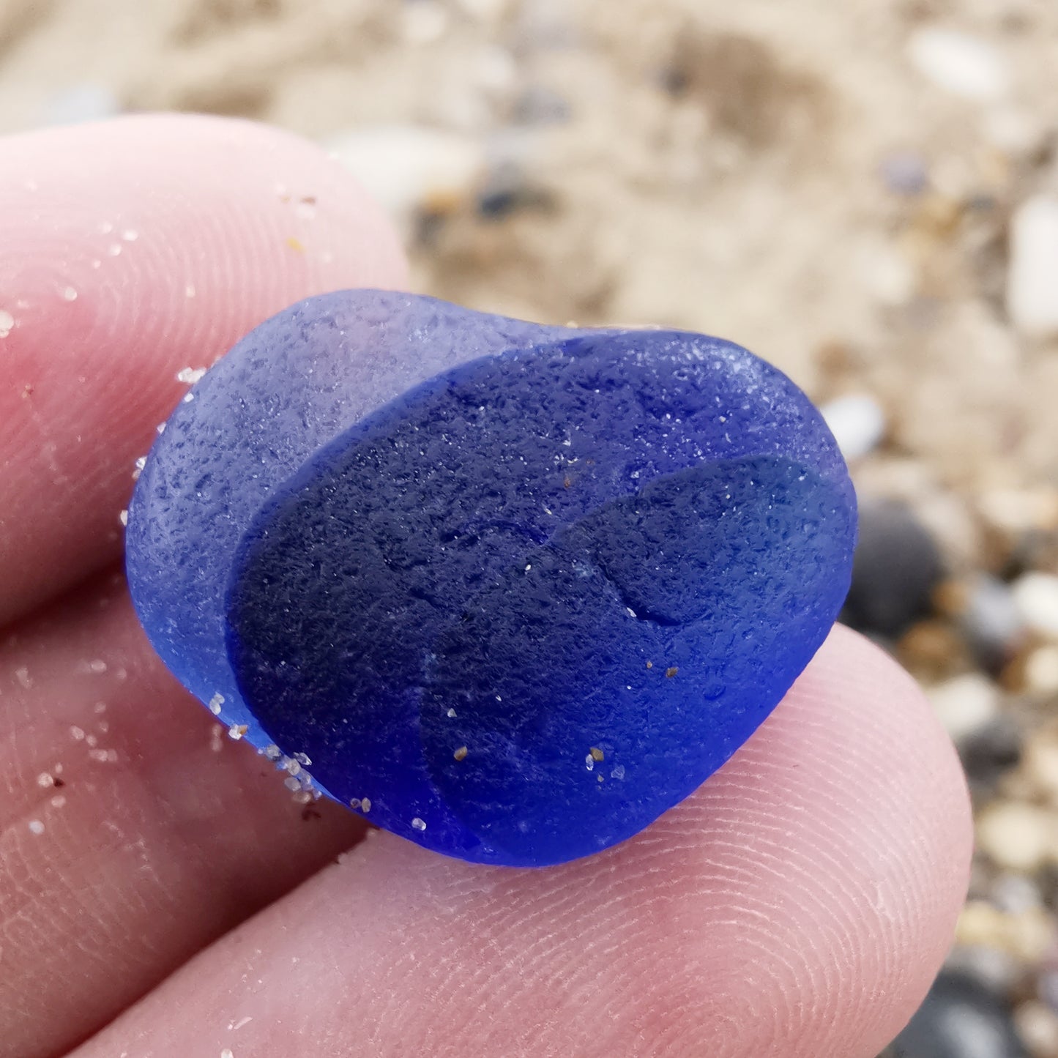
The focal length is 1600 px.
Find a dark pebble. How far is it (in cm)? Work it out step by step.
Location: (891, 572)
Edge pixels: (884, 636), (898, 504)
Apparent size = sqrt((898 - 884)**2 + (636 - 504)**2) = 133 px
Physical size ~ 1.2 cm
Depth = focal length * physical size / apparent size = 1600 * 1.2 / 133 = 14.4 cm
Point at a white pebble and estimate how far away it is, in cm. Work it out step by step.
Location: (409, 163)
Edge pixels: (327, 146), (479, 171)
Apparent size = sqrt((479 - 327)**2 + (171 - 146)**2) = 154 px
Physical size ~ 1.6 cm
Depth = focal length * physical size / apparent size = 1600 * 1.6 / 154 = 16.6 cm
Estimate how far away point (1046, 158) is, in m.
0.167
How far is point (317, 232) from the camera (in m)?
0.115
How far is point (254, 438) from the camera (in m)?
0.101
